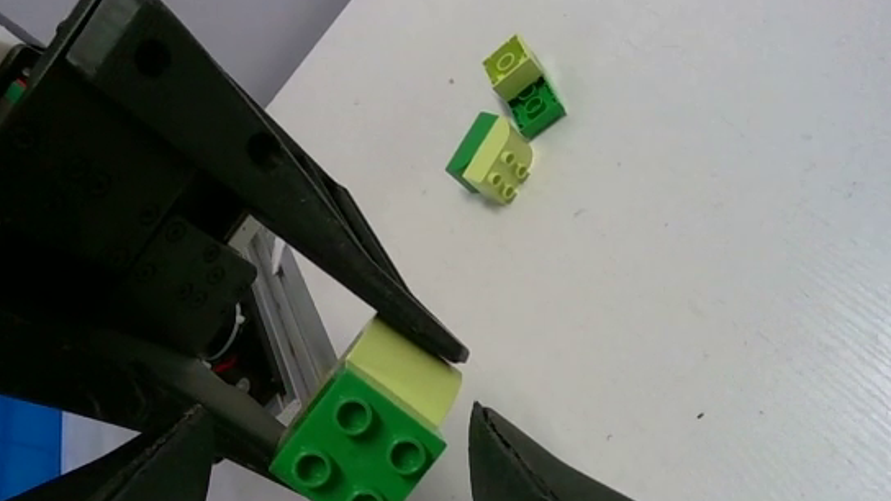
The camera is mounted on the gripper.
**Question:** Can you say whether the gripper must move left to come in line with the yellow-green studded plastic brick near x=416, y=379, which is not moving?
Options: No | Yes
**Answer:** No

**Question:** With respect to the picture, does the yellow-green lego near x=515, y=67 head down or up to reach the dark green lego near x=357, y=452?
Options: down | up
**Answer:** down

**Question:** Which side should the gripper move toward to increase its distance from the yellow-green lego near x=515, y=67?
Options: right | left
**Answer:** left

